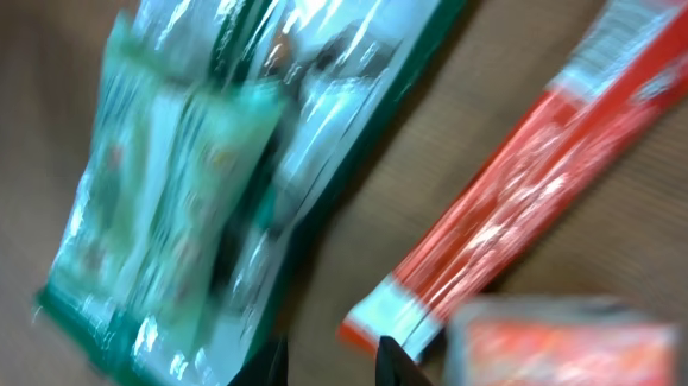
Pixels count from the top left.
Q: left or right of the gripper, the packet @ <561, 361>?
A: I'm going with right.
